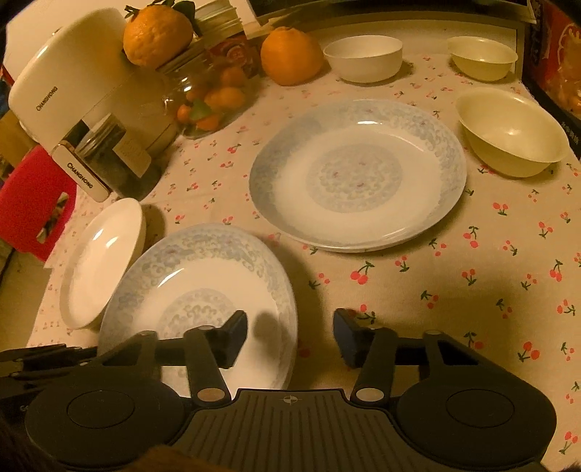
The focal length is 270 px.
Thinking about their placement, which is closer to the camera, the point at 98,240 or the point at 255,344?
the point at 255,344

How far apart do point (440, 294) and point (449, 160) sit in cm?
10.4

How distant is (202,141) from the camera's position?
1.091 feet

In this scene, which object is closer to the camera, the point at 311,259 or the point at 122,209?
the point at 311,259

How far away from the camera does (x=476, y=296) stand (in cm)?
13.9

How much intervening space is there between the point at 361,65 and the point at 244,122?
6.61 inches

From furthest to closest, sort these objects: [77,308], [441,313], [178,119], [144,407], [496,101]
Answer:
1. [178,119]
2. [77,308]
3. [496,101]
4. [441,313]
5. [144,407]

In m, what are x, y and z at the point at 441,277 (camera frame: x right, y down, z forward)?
(0.095, 0.016, 0.154)

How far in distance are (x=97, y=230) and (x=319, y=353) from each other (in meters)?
0.330

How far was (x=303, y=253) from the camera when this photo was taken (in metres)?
0.197

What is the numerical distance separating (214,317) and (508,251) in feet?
0.701

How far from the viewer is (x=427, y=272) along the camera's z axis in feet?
0.523

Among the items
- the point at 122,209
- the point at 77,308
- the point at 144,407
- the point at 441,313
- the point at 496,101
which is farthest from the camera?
the point at 122,209

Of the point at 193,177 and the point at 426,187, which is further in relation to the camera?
the point at 193,177

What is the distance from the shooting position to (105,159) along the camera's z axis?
0.264m

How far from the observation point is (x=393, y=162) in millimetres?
207

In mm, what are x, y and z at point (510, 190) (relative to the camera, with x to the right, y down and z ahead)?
(177, -49, 163)

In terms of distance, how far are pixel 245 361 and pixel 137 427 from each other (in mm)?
123

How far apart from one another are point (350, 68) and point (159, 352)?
347mm

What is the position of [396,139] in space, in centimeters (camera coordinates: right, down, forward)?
(9.5, -10.1, 21.8)

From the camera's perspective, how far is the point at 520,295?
0.127 metres

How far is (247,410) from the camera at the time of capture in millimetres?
51

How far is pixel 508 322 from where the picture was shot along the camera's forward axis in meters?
0.123
